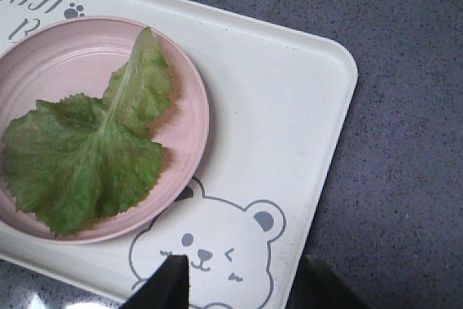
Should the camera swing right or left to bring the lettuce leaf toward the centre of the view? left
Would swinging the camera left bring the lettuce leaf closer to the middle of the image? yes
To centre the pink plate at pixel (70, 56) in the photo, should the camera be panned right or left? left
